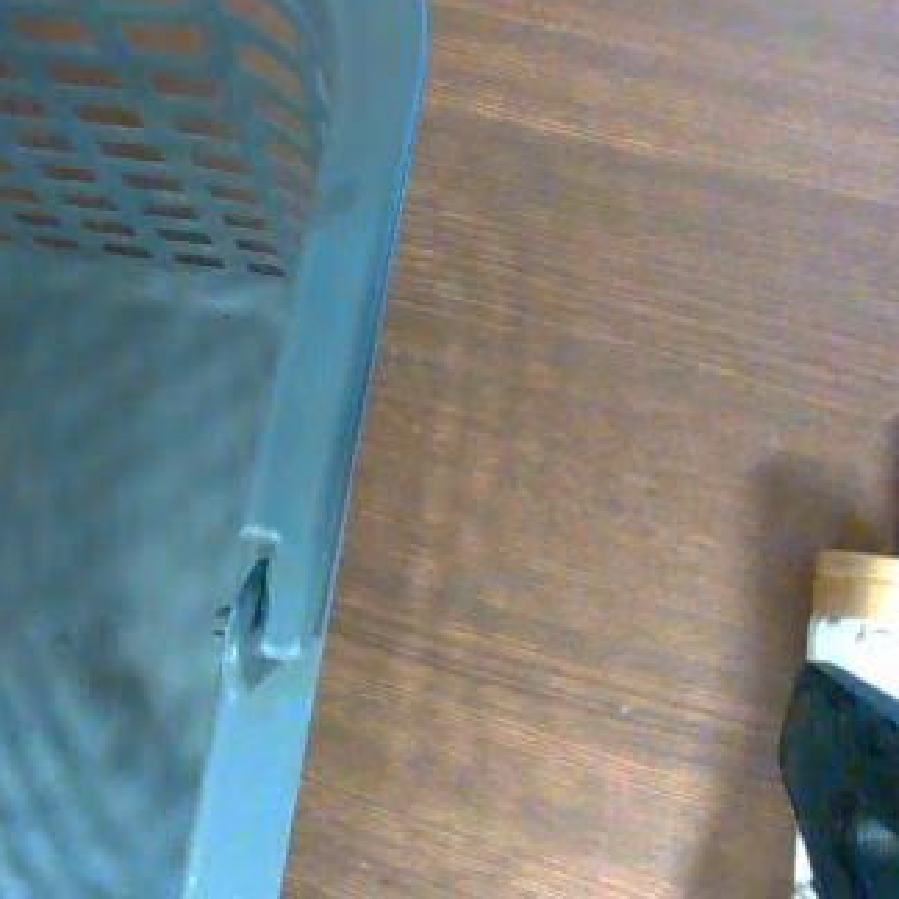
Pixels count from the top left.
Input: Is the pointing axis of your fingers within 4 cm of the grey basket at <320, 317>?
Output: yep
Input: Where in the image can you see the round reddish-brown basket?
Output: I can't spot any round reddish-brown basket.
